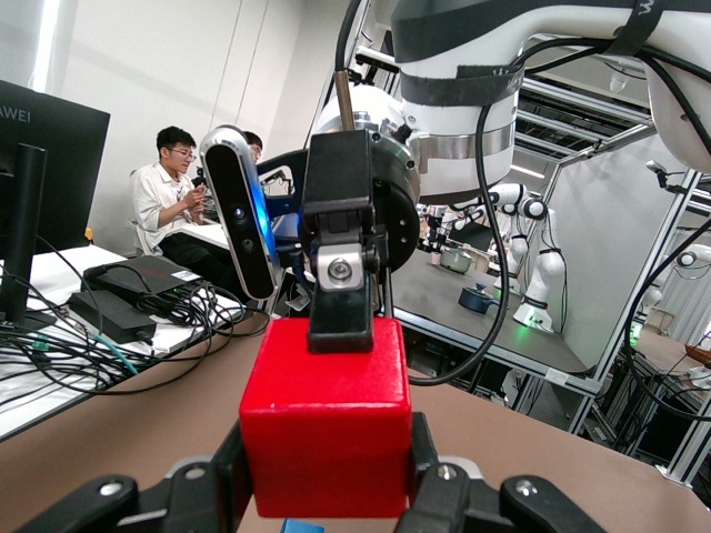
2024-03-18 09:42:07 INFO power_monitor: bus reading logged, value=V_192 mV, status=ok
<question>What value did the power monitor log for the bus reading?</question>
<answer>V_192 mV</answer>
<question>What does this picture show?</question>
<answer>A robot gripper holds a red block over a brown table in a lab, with robot arms, tangled cables and seated people in the background.</answer>
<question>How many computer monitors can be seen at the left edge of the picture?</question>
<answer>There is one monitor at the left edge.</answer>
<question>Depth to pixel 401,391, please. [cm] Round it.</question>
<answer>Approximately 12 cm</answer>
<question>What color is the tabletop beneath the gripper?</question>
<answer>Brown</answer>
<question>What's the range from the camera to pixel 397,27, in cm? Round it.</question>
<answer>Approximately 31 cm</answer>
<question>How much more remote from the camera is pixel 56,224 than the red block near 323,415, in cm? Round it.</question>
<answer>Approximately 78 cm</answer>
